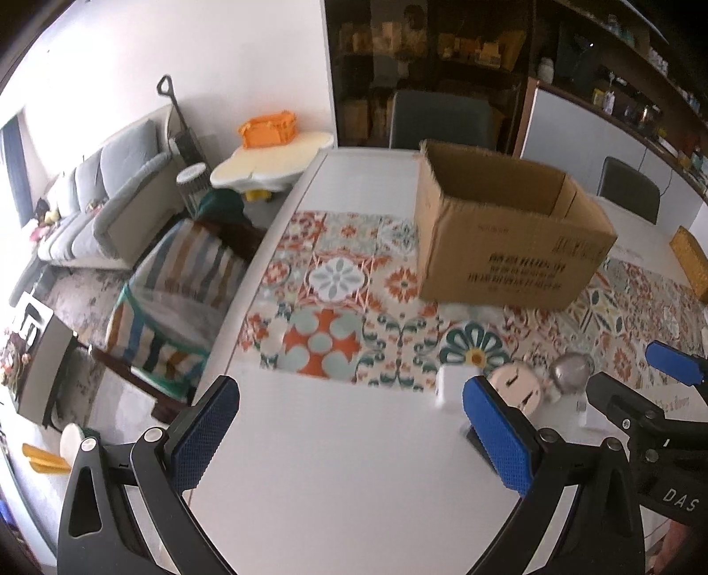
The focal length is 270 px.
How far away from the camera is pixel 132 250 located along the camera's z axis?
1.264 meters

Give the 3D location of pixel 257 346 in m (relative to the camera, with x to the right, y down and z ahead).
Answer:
(-0.113, 0.056, 0.311)

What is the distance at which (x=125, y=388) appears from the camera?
1.031 meters

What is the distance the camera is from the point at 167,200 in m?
1.471

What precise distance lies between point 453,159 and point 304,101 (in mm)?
1399

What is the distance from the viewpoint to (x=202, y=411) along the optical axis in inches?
3.09

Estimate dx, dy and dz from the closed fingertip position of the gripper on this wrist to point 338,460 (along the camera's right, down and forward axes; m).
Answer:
(-0.012, 0.122, 0.103)

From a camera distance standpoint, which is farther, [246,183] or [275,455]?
[246,183]

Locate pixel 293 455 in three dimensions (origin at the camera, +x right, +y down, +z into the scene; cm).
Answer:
(-5.8, 15.6, 23.7)

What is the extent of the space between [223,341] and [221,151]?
1.810 metres

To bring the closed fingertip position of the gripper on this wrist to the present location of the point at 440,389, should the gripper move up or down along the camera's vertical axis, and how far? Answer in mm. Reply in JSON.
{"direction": "down", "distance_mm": 52}

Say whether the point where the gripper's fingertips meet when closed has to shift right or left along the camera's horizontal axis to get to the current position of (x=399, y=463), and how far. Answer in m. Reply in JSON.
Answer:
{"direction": "right", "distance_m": 0.047}

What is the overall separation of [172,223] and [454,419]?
81.89 inches

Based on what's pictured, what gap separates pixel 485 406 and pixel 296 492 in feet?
0.726

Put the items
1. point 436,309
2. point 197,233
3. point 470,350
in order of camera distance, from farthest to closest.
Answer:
point 197,233
point 436,309
point 470,350

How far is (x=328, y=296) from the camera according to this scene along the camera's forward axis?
350 millimetres

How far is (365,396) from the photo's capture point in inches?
10.72

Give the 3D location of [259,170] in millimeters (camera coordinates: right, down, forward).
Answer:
(-427, -601, 1107)

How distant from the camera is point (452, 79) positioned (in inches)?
33.21

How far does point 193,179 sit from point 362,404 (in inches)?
55.40

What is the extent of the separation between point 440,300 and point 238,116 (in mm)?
1748

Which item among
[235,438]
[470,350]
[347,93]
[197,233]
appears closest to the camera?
[235,438]

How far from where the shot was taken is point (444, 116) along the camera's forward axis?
73.7cm

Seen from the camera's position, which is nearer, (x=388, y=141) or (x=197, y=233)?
(x=197, y=233)

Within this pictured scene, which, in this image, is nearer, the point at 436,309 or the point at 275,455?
the point at 275,455

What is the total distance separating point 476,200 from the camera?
34.6 centimetres

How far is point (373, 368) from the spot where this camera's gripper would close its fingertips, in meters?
0.166
